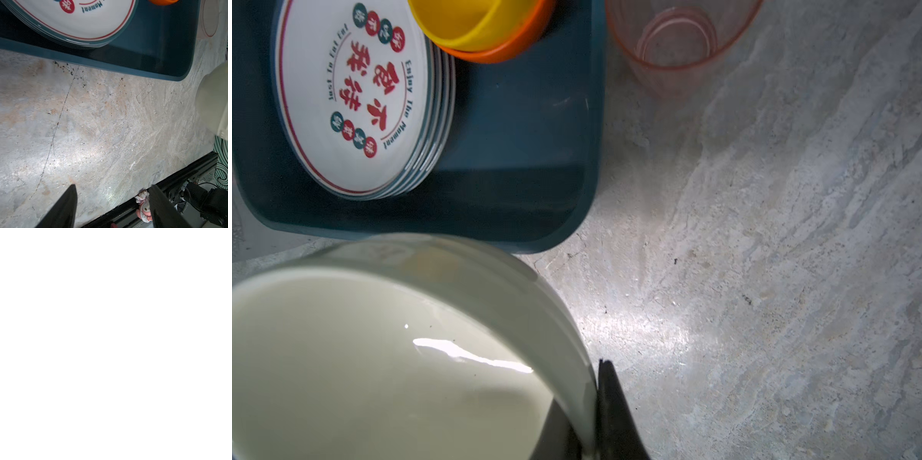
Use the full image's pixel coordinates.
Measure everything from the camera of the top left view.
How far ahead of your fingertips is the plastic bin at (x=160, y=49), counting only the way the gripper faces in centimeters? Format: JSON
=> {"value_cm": 26.8}
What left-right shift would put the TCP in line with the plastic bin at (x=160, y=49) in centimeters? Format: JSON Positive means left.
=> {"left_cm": -11.4}
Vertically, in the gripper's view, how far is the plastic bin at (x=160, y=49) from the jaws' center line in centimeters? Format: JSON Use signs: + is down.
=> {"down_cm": -8.6}
